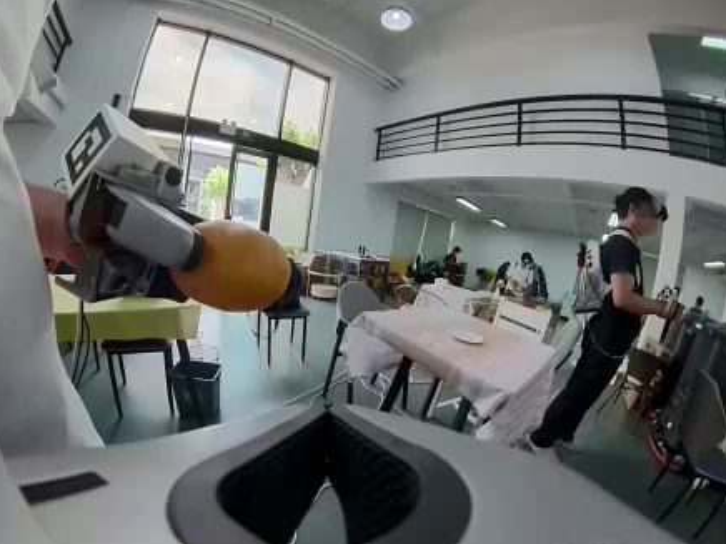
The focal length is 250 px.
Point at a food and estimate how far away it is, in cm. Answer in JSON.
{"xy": [233, 265], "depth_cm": 14.3}
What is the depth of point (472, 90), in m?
3.42
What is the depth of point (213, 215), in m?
4.05
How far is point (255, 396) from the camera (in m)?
1.53
